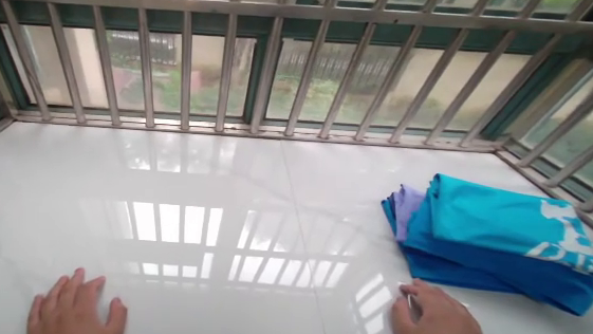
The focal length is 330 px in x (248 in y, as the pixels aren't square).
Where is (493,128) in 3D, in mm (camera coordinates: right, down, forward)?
(559, -159, 1164)

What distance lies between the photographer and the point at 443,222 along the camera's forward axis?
25.01 inches

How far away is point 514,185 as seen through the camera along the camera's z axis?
39.87 inches

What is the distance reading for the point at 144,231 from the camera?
138.3 centimetres

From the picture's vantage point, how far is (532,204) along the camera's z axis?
2.263 feet

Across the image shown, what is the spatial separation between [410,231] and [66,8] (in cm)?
95.0

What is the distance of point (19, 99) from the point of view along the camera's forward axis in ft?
2.593

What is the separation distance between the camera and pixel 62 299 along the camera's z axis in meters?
0.404

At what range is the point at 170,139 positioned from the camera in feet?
3.015

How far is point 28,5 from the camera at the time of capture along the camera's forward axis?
0.578 m

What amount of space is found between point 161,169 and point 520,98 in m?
1.079

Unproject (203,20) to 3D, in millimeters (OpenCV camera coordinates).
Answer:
(-216, -450, 710)

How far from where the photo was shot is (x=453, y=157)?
106.9 centimetres

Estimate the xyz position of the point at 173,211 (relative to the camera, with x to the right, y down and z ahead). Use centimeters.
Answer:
(-51.3, 24.8, 129.4)

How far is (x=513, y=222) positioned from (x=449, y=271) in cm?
14.8
